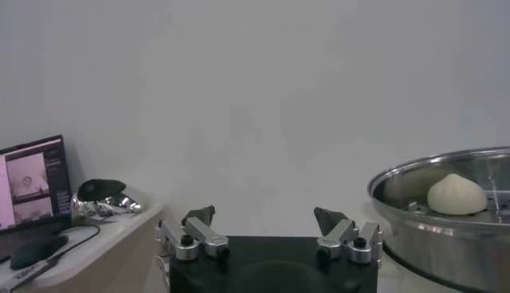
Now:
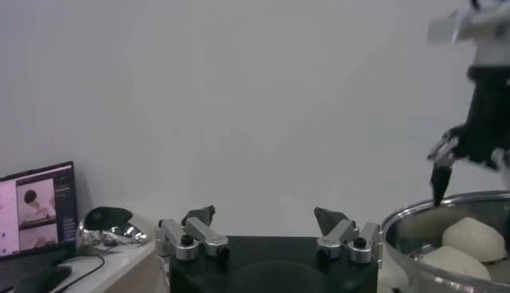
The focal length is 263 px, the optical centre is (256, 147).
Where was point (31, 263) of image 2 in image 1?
[28, 235]
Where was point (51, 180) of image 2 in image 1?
[41, 154]
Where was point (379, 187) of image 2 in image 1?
[370, 152]
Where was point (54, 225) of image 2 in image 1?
[48, 199]
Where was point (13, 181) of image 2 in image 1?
[3, 157]
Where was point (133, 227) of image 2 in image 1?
[127, 197]
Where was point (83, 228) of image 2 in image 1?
[77, 200]
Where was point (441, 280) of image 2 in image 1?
[424, 226]
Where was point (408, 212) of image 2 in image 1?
[396, 171]
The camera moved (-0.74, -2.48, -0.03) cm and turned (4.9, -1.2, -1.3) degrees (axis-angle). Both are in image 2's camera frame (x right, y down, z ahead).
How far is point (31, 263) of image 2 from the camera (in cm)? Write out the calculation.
Same point in image 1: (28, 235)
Lens distortion: small
Corrected for the turn = (28, 235) rotated by (-4.9, 1.2, 1.3) degrees = (28, 254)
Shift in y = 254 - 263 = -9 px, too small to triangulate
Depth by eye: about 68.2 cm
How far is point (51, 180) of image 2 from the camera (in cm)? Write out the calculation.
Same point in image 1: (41, 154)
Lens distortion: small
Corrected for the turn = (41, 154) rotated by (-4.9, 1.2, 1.3) degrees = (49, 172)
Shift in y = 172 - 180 = -8 px, too small to triangulate
Depth by eye: about 75.6 cm
